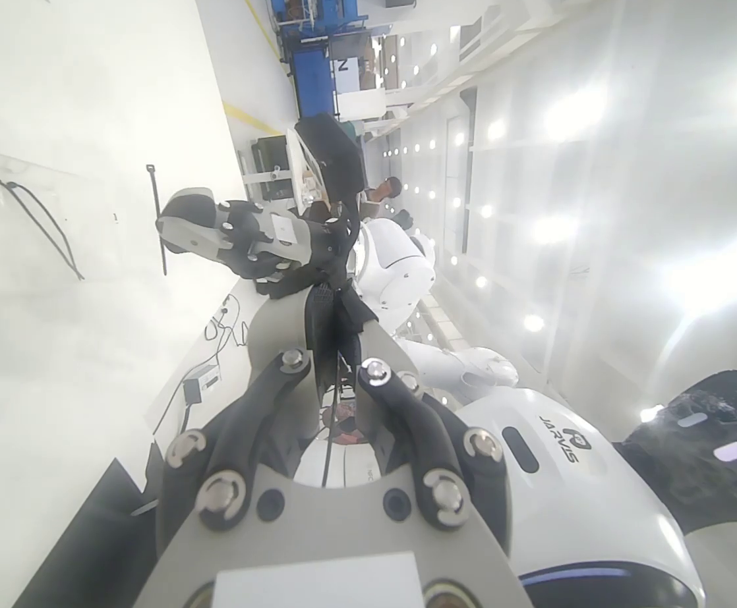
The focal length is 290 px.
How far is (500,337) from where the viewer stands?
18.585 ft

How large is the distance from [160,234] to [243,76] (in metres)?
4.080

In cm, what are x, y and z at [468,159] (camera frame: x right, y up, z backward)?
(193.5, 289.1, -597.4)

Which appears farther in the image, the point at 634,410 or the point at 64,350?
the point at 634,410

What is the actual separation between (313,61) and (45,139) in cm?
659.1

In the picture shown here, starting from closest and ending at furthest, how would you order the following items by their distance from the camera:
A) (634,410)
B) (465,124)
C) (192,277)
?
1. (192,277)
2. (634,410)
3. (465,124)

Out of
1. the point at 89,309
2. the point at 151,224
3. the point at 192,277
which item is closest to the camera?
the point at 89,309

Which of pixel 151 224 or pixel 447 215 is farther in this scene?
pixel 447 215

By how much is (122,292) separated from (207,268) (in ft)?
0.708

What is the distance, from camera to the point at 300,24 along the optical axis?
15.417 ft

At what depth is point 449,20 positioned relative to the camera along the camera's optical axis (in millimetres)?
4647

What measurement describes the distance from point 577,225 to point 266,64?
4.966 m

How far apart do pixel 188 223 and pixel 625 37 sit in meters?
5.128

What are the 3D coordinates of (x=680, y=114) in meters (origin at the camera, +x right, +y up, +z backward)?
(2.953, 1.824, -3.061)

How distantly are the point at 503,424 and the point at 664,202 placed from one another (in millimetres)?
4117

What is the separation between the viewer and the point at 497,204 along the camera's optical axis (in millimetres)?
5319

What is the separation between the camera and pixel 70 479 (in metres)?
0.238

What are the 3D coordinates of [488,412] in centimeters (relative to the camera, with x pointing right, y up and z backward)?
(19.8, -18.2, -52.4)

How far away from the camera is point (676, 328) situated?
3.346 metres

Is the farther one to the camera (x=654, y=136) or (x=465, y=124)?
(x=465, y=124)

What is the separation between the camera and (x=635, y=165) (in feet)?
11.322

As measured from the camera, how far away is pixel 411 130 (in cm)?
687.8

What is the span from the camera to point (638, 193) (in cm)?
347.1
